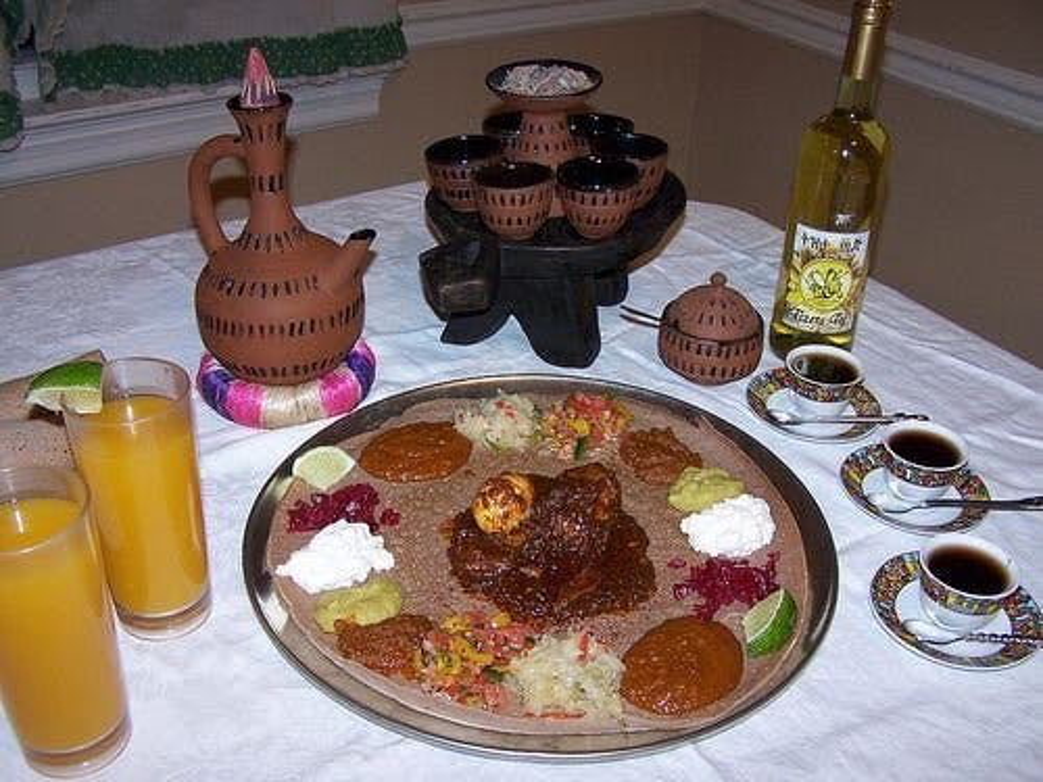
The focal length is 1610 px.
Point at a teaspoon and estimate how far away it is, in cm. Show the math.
Location: (841, 418)
Opposite edges: (768, 416), (927, 418)
Apparent size = √((927 − 768)² + (418 − 416)²) = 159 px
True size ≈ 12.5 cm
Distance from the camera = focal length × true size ÷ apparent size = 1610 × 12.5 ÷ 159 = 126.6 cm
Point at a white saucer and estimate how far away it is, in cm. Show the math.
Location: (914, 520)
Opposite edges: (841, 474), (983, 518)
Apparent size = √((983 − 841)² + (518 − 474)²) = 149 px
True size ≈ 11.0 cm
Distance from the camera = focal length × true size ÷ apparent size = 1610 × 11.0 ÷ 149 = 118.9 cm
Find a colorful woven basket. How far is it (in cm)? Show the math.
Location: (288, 397)
Opposite edges: (205, 399), (372, 384)
Apparent size = √((372 − 205)² + (399 − 384)²) = 168 px
True size ≈ 13.1 cm
Distance from the camera = focal length × true size ÷ apparent size = 1610 × 13.1 ÷ 168 = 125.5 cm
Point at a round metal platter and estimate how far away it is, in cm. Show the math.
Location: (510, 739)
Opposite edges: (247, 589), (835, 580)
Apparent size = √((835 − 247)² + (589 − 580)²) = 588 px
True size ≈ 38.0 cm
Distance from the camera = focal length × true size ÷ apparent size = 1610 × 38.0 ÷ 588 = 104.0 cm
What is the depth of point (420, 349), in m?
1.377
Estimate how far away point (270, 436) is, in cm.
124.8
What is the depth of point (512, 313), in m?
1.384
